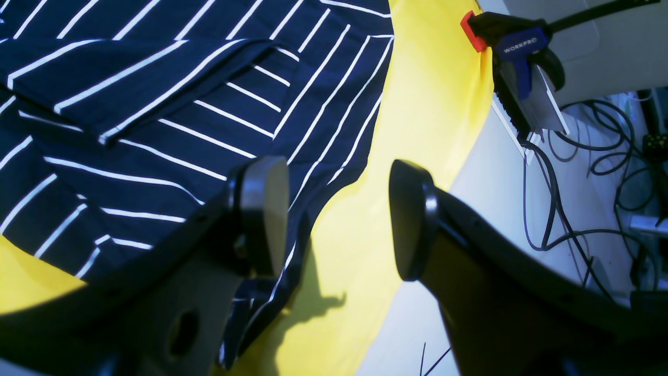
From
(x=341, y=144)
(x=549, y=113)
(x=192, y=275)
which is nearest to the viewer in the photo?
(x=192, y=275)

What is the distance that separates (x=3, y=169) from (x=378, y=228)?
0.314 m

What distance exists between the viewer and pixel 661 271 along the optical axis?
0.833 m

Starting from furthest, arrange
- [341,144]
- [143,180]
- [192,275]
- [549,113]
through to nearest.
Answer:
[549,113] > [341,144] > [143,180] > [192,275]

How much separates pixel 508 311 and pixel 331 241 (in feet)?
0.831

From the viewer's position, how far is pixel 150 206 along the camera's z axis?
21.6 cm

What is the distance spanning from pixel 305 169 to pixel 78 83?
0.182m

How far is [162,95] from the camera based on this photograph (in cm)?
22.1

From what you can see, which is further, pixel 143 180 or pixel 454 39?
pixel 454 39

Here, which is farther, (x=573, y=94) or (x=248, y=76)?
(x=573, y=94)

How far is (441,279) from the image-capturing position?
0.083m

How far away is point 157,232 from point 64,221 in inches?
2.15

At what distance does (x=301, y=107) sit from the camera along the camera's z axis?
0.287m

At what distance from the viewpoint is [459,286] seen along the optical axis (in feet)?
0.249

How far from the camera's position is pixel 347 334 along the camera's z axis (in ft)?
1.053

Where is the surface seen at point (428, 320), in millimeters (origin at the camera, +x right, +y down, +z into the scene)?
(127, 180, 389)

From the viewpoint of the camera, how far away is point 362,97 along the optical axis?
321 mm

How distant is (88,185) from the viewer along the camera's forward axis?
197mm

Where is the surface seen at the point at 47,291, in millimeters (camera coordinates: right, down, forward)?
(-192, 69, 188)

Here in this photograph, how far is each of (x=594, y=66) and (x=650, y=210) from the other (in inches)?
28.87

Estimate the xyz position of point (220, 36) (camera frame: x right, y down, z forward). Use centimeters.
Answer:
(-9.9, -13.1, 24.7)

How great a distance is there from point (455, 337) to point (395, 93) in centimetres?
31.8

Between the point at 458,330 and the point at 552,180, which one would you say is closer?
the point at 458,330
